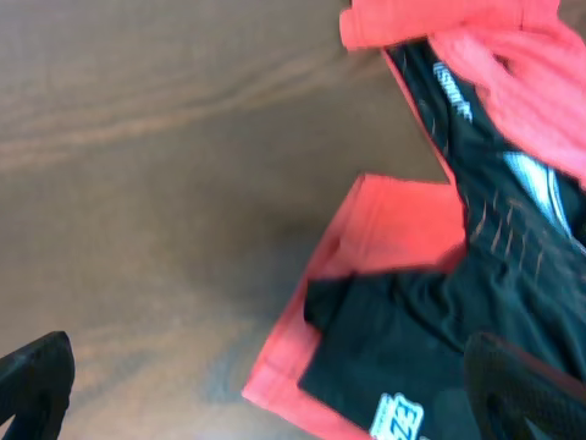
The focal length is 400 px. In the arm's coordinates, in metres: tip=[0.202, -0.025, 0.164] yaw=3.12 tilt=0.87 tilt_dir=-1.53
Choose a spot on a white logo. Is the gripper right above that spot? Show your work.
White logo: pixel (443, 75)
Going straight down, the gripper lands at: (286, 389)
Error right in the picture ~ 0.129 m
Error up in the picture ~ 0.228 m
Picture right, in the arm's axes = (cos(yaw), sin(yaw)) = (cos(3.12), sin(3.12)) = (-1.000, 0.022)
Picture up, in the arm's axes = (-sin(yaw), cos(yaw)) = (-0.022, -1.000)
Move = error right * picture right + error up * picture up = 0.129 * (-1.000, 0.022) + 0.228 * (-0.022, -1.000) = (-0.134, -0.225) m
New position = tip + move = (0.202, -0.025) + (-0.134, -0.225) = (0.068, -0.250) m
Distance to move = sqrt((-0.134)**2 + (-0.225)**2) = 0.262 m
Lined up (within 0.02 m)? 0.262 >= 0.02, so no
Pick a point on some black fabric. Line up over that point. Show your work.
Black fabric: pixel (528, 291)
Going straight down, the gripper lands at: (286, 389)
Error right in the picture ~ 0.156 m
Error up in the picture ~ 0.057 m
Picture right, in the arm's axes = (cos(yaw), sin(yaw)) = (cos(3.12), sin(3.12)) = (-1.000, 0.022)
Picture up, in the arm's axes = (-sin(yaw), cos(yaw)) = (-0.022, -1.000)
Move = error right * picture right + error up * picture up = 0.156 * (-1.000, 0.022) + 0.057 * (-0.022, -1.000) = (-0.157, -0.054) m
New position = tip + move = (0.202, -0.025) + (-0.157, -0.054) = (0.045, -0.079) m
Distance to move = sqrt((-0.157)**2 + (-0.054)**2) = 0.166 m
Lined up before the move (within 0.02 m)? 0.166 >= 0.02, so no
